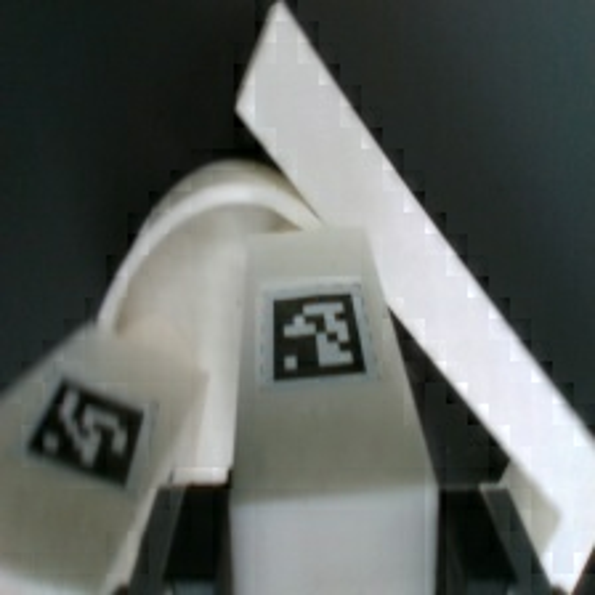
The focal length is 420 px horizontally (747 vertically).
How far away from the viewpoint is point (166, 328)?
15.0 centimetres

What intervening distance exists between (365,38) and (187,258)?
77mm

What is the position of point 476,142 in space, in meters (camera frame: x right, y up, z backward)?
(0.068, 0.033, -0.163)

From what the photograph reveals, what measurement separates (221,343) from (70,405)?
0.059 m

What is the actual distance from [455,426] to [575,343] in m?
0.058

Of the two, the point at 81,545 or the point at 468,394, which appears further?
the point at 468,394

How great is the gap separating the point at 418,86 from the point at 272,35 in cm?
6.5

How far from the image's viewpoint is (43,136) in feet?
0.460

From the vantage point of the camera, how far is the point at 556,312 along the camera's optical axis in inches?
7.20

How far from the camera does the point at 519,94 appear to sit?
0.163 meters

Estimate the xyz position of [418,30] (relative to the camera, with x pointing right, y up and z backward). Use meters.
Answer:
(0.042, 0.053, -0.152)

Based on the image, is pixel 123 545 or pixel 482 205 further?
pixel 482 205

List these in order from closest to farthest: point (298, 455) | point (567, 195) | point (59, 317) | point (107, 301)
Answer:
point (298, 455), point (107, 301), point (59, 317), point (567, 195)

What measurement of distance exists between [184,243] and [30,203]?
5.3 centimetres

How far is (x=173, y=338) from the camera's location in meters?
0.149

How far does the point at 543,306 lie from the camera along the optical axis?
18.1 cm

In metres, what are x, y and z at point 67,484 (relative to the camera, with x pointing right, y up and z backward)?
(-0.052, -0.024, -0.093)

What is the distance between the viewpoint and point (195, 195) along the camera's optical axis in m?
0.124

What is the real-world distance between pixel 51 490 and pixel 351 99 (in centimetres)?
11.5

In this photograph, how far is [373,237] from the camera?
0.131m

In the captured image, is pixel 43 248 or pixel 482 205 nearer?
pixel 43 248

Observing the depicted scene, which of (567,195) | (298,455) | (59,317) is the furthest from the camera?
(567,195)

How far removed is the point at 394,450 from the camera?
0.072 metres
